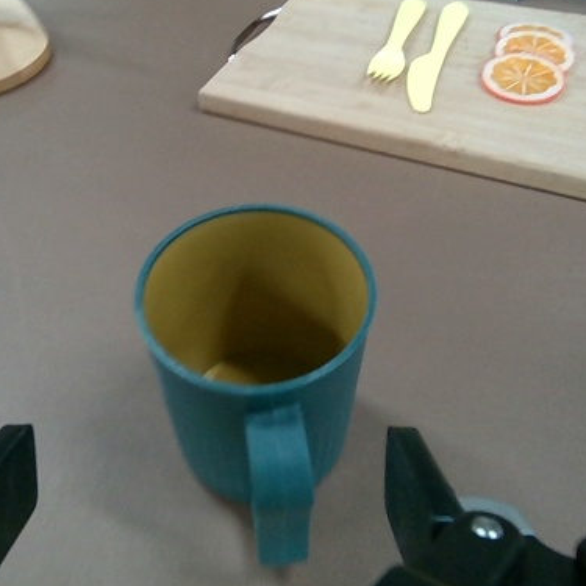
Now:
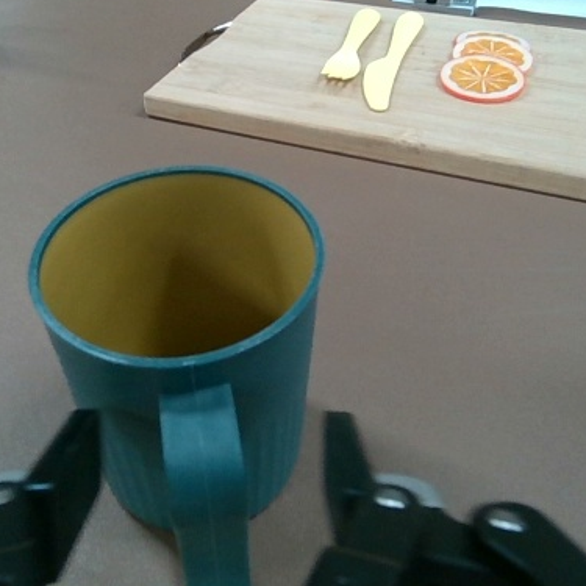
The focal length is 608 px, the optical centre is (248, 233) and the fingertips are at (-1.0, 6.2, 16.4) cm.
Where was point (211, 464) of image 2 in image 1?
[286, 468]
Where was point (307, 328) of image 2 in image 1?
[359, 352]
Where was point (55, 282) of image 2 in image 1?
[151, 305]
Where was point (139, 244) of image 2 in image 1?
[215, 267]
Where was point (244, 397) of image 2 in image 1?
[308, 408]
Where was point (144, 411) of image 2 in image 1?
[229, 420]
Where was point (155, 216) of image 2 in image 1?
[229, 245]
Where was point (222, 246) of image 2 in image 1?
[285, 268]
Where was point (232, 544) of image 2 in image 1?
[297, 524]
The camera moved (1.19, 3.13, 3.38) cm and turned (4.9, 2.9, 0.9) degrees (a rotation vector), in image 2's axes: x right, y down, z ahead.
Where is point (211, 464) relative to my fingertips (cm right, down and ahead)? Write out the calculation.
Same point in image 1: (286, 468)
Lens distortion: small
Corrected for the turn = (286, 468) rotated by (-4.9, -2.9, -0.9) degrees = (260, 529)
Disparity in y = 529 − 464 = 65 px
Pixels from centre = 529 − 233 = 296 px
Depth = (focal length × move down − pixels from centre × move ahead) ÷ disparity = (608 × 3.13 − 296 × 3.38) ÷ 65 = (1903.04 − 1000.48) ÷ 65 = 902.56 ÷ 65 = 13.9 cm
Right of the camera = (x − centre x) × depth ÷ focal length = (211 − 248) × 13.9 ÷ 608 = -0.8 cm
Down from the camera = (y − centre y) × depth ÷ focal length = (464 − 233) × 13.9 ÷ 608 = 5.3 cm
From the fingertips = (right, down, depth) − fingertips = (-0.8, 5.3, 13.9) − (-1.0, 6.2, 16.4) = (0.2, -0.9, -2.5) cm
Between the fingers? maybe
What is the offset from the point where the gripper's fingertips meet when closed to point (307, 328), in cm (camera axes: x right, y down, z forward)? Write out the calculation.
Same point in image 1: (359, 352)
Lens distortion: small
Corrected for the turn = (359, 352) rotated by (-4.9, -2.9, -0.9) degrees = (332, 404)
Disparity in y = 404 − 328 = 76 px
Pixels from centre = 404 − 233 = 171 px
Depth = (focal length × move down − pixels from centre × move ahead) ÷ disparity = (608 × 3.13 − 171 × 3.38) ÷ 76 = (1903.04 − 577.98) ÷ 76 = 1325.06 ÷ 76 = 17.4 cm
Right of the camera = (x − centre x) × depth ÷ focal length = (307 − 248) × 17.4 ÷ 608 = 1.7 cm
Down from the camera = (y − centre y) × depth ÷ focal length = (328 − 233) × 17.4 ÷ 608 = 2.7 cm
From the fingertips = (right, down, depth) − fingertips = (1.7, 2.7, 17.4) − (-1.0, 6.2, 16.4) = (2.7, -3.5, 1.0) cm
Between the fingers? no
